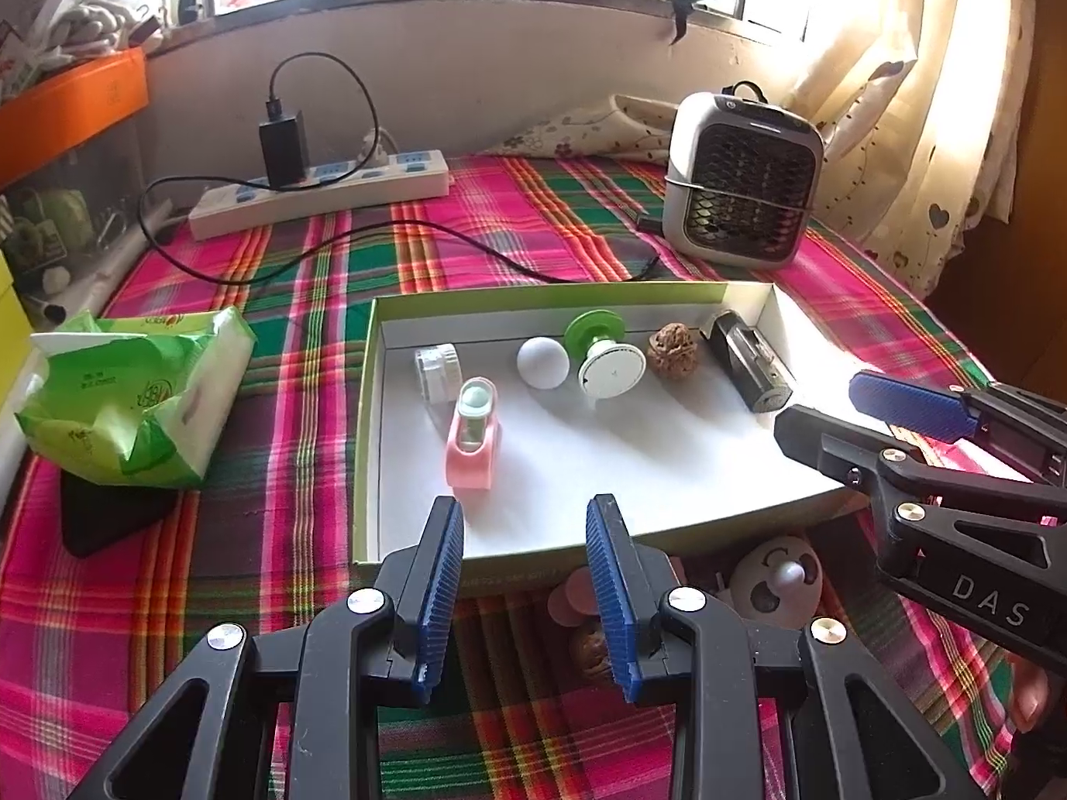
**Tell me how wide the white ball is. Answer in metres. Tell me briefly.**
Just about 0.026 meters.

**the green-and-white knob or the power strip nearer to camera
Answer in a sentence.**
The green-and-white knob is closest.

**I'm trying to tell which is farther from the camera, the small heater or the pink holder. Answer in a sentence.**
It's the small heater.

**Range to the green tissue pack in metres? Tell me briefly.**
Depth: 0.166 meters.

